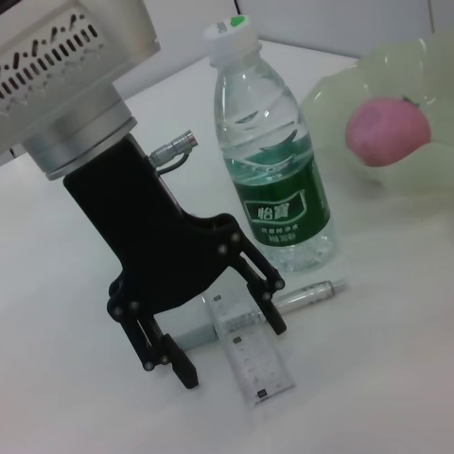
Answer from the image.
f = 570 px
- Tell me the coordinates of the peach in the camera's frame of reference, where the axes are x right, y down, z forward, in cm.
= [13.3, -7.5, 44.6]
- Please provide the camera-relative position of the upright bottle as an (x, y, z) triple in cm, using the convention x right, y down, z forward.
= [3.8, -4.3, 36.7]
